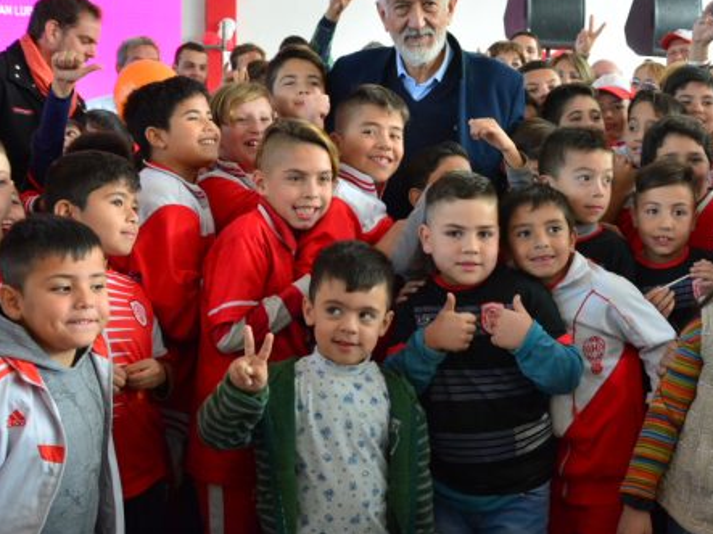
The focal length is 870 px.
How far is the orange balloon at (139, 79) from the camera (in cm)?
375.4
